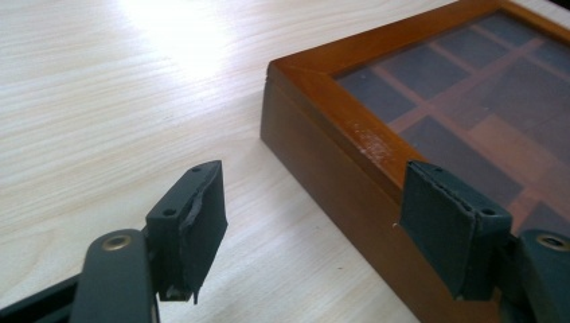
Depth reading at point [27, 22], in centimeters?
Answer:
24.6
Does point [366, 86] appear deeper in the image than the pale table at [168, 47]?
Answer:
No.
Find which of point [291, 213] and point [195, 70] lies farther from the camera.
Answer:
point [195, 70]
